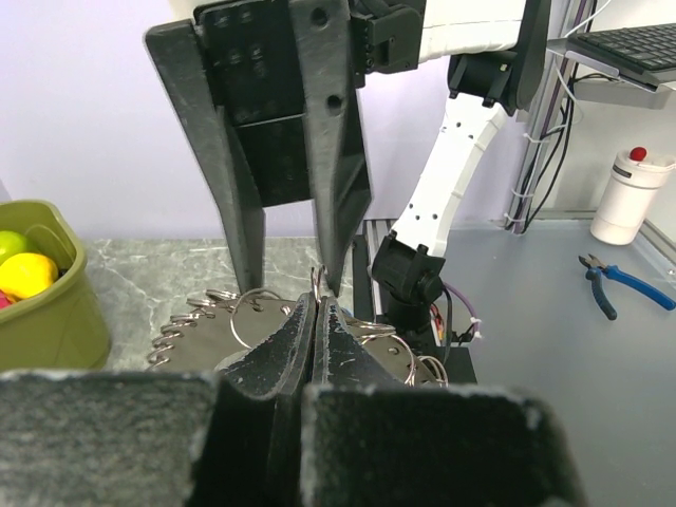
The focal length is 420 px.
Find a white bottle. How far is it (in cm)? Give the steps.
Location: (639, 174)
Edge pixels: (615, 244), (648, 154)
Apparent span = √((648 - 615)² + (244 - 154)²) = 96 px
Physical span ≈ 16.9 cm
Distance = focal length · physical span / apparent span = 420 · 16.9 / 96 = 73.9 cm
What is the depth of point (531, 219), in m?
0.803
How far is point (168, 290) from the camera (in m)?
0.695
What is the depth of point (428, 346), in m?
0.574
